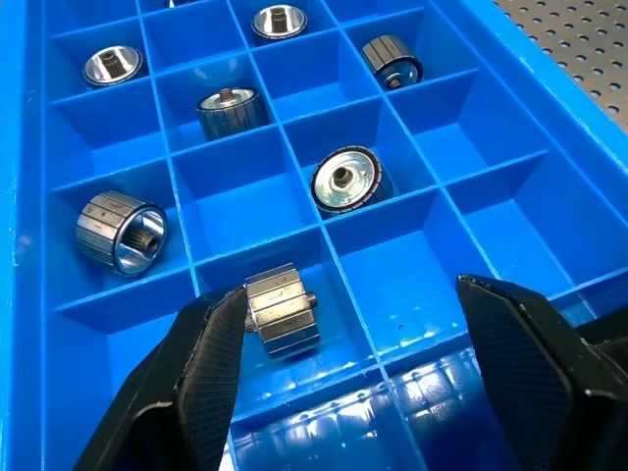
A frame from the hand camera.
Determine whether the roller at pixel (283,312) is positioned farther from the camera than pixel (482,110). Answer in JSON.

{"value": false}

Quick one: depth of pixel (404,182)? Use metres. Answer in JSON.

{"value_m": 0.186}

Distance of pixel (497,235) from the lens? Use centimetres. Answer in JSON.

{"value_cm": 17.9}

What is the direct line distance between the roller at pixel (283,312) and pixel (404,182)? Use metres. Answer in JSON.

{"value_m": 0.092}

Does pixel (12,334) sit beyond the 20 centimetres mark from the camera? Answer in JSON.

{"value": false}

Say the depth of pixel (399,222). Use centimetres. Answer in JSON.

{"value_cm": 17.1}

